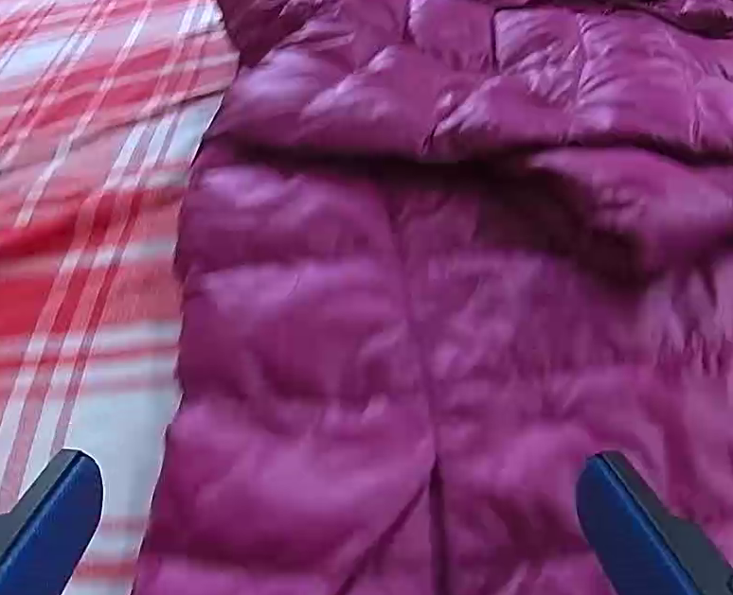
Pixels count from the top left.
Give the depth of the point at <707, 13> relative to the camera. The camera is 0.289 meters from the point at <707, 13>.
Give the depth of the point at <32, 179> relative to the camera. The camera is 0.246 meters from the point at <32, 179>.
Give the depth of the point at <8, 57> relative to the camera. The camera is 0.365 meters from the point at <8, 57>.
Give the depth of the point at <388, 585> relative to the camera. The camera is 0.111 meters from the point at <388, 585>.
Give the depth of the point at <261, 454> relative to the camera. The camera is 0.132 meters from the point at <261, 454>.
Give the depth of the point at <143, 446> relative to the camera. The camera is 0.150 meters from the point at <143, 446>.
